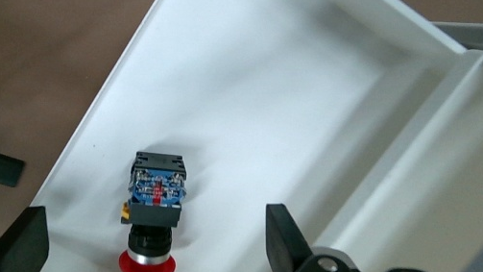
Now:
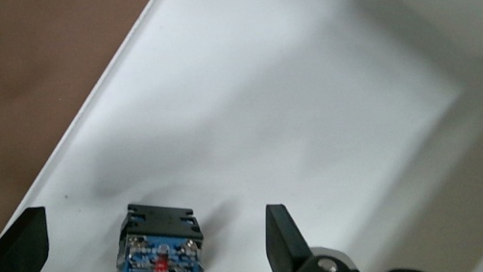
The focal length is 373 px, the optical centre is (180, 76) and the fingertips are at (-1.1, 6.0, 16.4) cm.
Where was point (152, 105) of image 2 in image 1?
[152, 82]
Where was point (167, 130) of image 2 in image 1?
[164, 99]
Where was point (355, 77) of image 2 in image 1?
[303, 61]
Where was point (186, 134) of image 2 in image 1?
[177, 101]
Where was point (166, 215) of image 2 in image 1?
[162, 158]
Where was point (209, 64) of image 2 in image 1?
[193, 53]
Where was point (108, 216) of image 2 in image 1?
[123, 157]
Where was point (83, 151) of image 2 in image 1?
[105, 114]
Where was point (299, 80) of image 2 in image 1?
[260, 63]
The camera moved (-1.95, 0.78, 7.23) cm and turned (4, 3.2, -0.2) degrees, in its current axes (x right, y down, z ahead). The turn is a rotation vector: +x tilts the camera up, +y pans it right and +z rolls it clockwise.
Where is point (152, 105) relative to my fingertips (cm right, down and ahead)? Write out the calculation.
Match in image 1: (152, 82)
Lens distortion: small
Without the rotation = (152, 82) rotated by (-4, -3.2, 0.2) degrees = (131, 108)
Shift in x = 131 − 152 = -21 px
Pixels from centre = 131 − 180 = -49 px
Depth = (focal length × move right − pixels from centre × move ahead) ÷ shift = (373 × (-1.95) − (-49) × 7.23) ÷ (-21) = (-727.35 − (-354.27)) ÷ (-21) = -373.08 ÷ (-21) = 17.8 cm
Right of the camera = (x − centre x) × depth ÷ focal length = (152 − 180) × 17.8 ÷ 373 = -1.3 cm
Down from the camera = (y − centre y) × depth ÷ focal length = (105 − 76) × 17.8 ÷ 373 = 1.4 cm
Offset = (right, down, depth) − fingertips = (-1.3, 1.4, 17.8) − (-1.1, 6.0, 16.4) = (-0.2, -4.6, 1.4) cm
Between the fingers? no
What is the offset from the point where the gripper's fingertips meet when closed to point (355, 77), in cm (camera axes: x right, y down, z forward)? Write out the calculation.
Match in image 1: (303, 61)
Lens distortion: small
Without the rotation = (303, 61) rotated by (-4, -3.2, 0.2) degrees = (280, 87)
Shift in x = 280 − 355 = -75 px
Pixels from centre = 280 − 180 = 100 px
Depth = (focal length × move right − pixels from centre × move ahead) ÷ shift = (373 × (-1.95) − 100 × 7.23) ÷ (-75) = (-727.35 − 723) ÷ (-75) = -1450.35 ÷ (-75) = 19.3 cm
Right of the camera = (x − centre x) × depth ÷ focal length = (355 − 180) × 19.3 ÷ 373 = 9.1 cm
Down from the camera = (y − centre y) × depth ÷ focal length = (77 − 76) × 19.3 ÷ 373 = 0.1 cm
Offset = (right, down, depth) − fingertips = (9.1, 0.1, 19.3) − (-1.1, 6.0, 16.4) = (10.2, -5.9, 2.9) cm
Between the fingers? no
